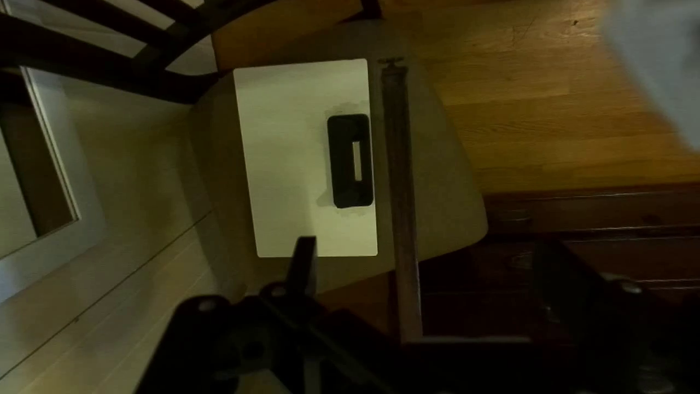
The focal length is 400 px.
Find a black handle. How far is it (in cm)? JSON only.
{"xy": [348, 126], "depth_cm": 56.9}
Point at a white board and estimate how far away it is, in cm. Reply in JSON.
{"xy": [290, 94], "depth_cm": 58.4}
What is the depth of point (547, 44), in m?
0.955
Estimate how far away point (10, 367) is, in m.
0.464
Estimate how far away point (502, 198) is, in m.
1.085
